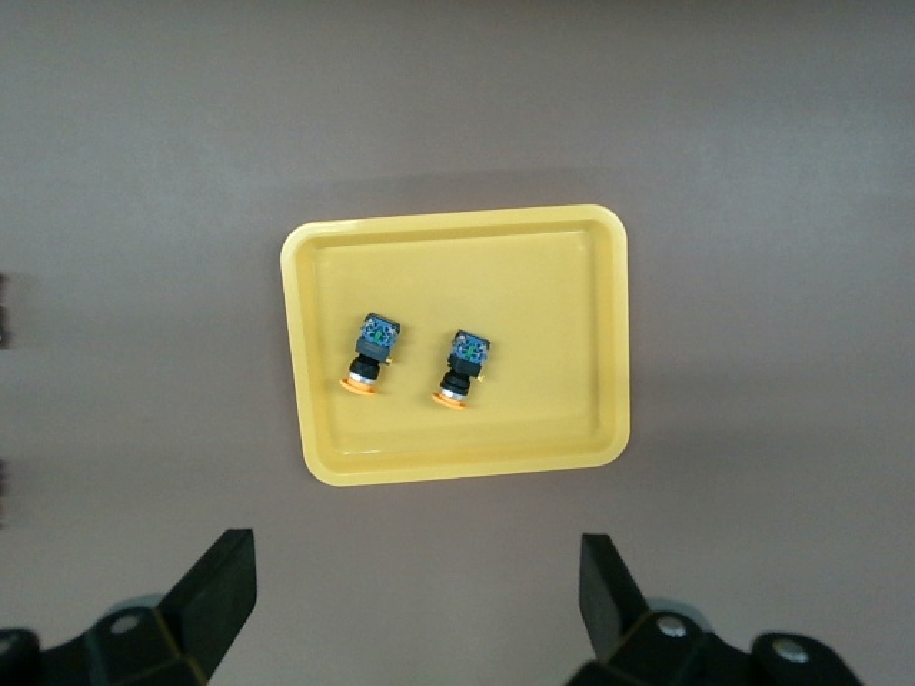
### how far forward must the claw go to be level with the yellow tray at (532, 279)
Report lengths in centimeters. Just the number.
41.1

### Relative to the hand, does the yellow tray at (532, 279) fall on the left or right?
right

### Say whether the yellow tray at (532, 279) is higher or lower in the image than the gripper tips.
higher

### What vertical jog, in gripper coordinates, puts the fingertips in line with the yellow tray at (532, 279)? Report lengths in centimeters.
8.0 up

